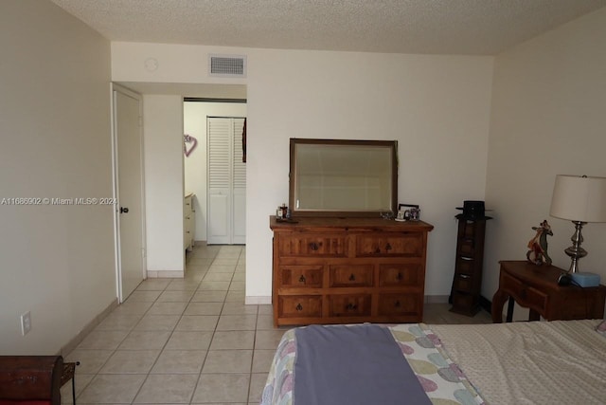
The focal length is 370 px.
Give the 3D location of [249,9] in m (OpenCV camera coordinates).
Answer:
(-0.38, -1.37, 2.63)

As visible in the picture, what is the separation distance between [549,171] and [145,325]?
3603 millimetres

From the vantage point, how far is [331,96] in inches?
142

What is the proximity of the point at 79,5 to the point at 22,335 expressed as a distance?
2.23m

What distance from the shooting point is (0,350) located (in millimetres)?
2129

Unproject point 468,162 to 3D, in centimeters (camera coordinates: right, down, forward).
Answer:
(167, -40, 376)

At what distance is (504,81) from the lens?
11.5 ft

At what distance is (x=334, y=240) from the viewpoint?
10.5 ft

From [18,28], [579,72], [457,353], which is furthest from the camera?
[579,72]

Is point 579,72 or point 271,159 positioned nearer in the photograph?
point 579,72

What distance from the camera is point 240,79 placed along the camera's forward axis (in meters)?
3.54

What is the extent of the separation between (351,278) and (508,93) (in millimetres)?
2231

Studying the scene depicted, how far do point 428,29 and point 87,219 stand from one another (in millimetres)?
3159

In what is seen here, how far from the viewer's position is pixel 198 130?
19.7ft

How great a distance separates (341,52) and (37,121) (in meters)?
2.56

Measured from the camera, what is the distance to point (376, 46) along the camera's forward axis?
11.2 feet

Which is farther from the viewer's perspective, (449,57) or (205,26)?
(449,57)

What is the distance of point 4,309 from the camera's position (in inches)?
83.8

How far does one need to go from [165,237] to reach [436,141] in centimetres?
327

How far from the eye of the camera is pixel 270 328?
327 cm

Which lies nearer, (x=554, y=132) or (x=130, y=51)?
(x=554, y=132)

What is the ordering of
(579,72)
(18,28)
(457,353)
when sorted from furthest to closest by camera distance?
(579,72) > (18,28) > (457,353)

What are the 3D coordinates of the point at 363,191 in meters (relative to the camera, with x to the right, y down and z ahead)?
(0.59, -0.11, 3.67)
